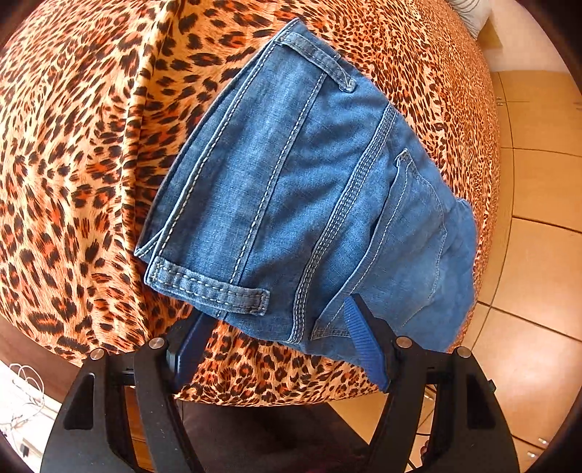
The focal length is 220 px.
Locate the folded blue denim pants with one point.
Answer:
[309,204]

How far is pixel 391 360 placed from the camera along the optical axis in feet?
0.217

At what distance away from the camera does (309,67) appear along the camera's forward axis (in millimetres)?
115

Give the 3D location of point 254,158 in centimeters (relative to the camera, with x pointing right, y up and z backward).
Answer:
(-1.5, 4.3, -11.3)

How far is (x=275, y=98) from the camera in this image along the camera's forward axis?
11.1 centimetres

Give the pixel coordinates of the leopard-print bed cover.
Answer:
(83, 153)

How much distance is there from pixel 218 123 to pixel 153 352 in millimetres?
108

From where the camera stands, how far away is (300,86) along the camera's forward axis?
0.114 m

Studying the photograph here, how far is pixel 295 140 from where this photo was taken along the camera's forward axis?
0.389 feet

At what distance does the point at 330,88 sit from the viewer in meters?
0.123

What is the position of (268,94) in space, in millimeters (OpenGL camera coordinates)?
(-8, 83, -109)

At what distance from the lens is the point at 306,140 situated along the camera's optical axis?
0.122 meters

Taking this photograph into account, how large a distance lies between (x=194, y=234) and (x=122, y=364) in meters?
0.071

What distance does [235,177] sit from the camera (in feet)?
0.365

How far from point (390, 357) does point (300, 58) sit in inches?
6.73
